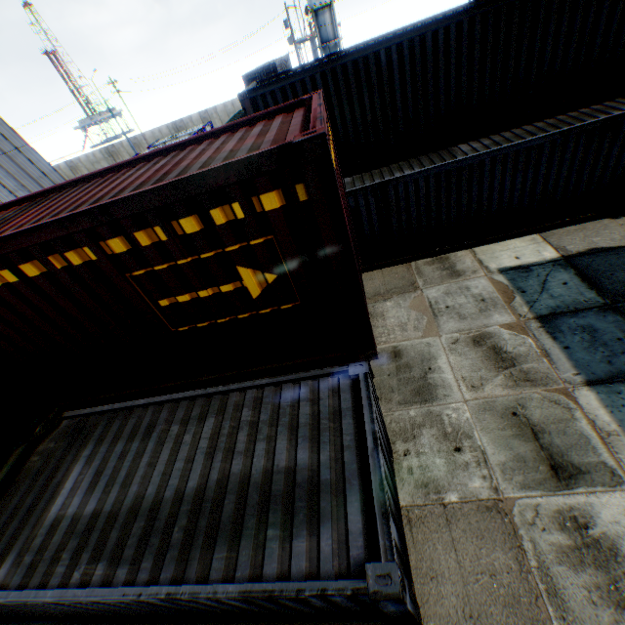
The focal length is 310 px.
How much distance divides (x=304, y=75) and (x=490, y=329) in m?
8.47

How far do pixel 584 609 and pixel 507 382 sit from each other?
364 cm

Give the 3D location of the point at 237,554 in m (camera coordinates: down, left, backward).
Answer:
(2.57, 0.79, -3.32)

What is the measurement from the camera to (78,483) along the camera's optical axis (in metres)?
4.57

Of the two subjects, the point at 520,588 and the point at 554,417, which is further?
the point at 554,417

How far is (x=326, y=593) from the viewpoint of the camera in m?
2.81

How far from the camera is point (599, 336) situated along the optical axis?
6973 mm

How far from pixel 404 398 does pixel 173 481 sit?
16.5 feet

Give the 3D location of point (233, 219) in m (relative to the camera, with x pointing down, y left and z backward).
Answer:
(-0.95, 0.80, -3.19)

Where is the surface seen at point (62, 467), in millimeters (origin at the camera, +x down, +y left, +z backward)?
(2403, 3874, -4852)

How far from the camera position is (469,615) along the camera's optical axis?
4492 millimetres

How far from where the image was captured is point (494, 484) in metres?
5.54

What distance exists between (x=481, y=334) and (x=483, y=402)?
1.96 meters

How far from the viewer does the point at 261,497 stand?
3686mm

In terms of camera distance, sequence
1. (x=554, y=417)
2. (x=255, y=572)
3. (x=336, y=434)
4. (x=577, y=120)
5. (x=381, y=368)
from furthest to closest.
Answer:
1. (x=577, y=120)
2. (x=381, y=368)
3. (x=554, y=417)
4. (x=336, y=434)
5. (x=255, y=572)

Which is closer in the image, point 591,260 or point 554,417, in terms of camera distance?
point 554,417

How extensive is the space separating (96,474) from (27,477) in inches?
52.9

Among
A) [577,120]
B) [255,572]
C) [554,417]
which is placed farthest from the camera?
[577,120]

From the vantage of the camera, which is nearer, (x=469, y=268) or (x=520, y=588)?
(x=520, y=588)

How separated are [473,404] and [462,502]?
1.97m

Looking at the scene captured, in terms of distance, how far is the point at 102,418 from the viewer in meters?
5.42

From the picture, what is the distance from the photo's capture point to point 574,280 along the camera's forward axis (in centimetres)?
828

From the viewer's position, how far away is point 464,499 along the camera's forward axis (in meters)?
5.50
